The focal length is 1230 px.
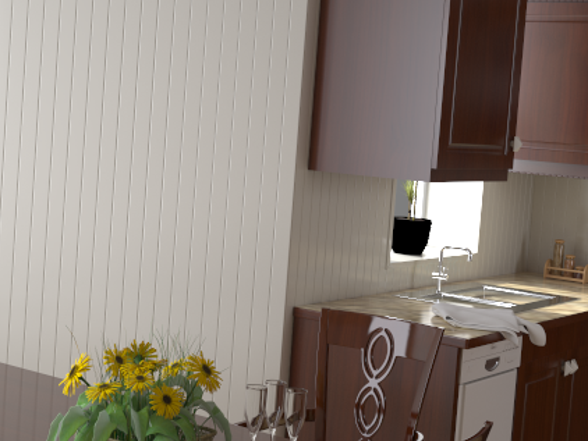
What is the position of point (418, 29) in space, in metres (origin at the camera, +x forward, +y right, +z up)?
(3.74, 0.37, 0.58)

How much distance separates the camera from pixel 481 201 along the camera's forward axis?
505 cm

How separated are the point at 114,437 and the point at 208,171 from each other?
1.76 metres

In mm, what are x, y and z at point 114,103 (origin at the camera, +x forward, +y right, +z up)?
(3909, -574, 375)

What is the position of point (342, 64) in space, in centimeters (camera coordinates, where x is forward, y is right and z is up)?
(389, 15, 49)

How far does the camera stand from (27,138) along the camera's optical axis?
3925 mm

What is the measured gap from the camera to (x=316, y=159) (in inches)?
156

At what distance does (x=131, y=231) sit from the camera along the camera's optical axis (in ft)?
12.9

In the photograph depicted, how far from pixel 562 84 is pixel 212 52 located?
166cm

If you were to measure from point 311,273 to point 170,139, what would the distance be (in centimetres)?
64

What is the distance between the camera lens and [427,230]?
4.79m

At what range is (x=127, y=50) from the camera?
12.8ft

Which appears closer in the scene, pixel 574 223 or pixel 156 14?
pixel 156 14

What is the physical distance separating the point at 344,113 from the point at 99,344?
109cm

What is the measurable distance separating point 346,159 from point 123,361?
1761mm

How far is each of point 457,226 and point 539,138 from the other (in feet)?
1.59

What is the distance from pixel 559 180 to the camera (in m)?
5.42

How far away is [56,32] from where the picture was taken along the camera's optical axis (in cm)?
390

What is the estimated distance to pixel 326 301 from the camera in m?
4.16
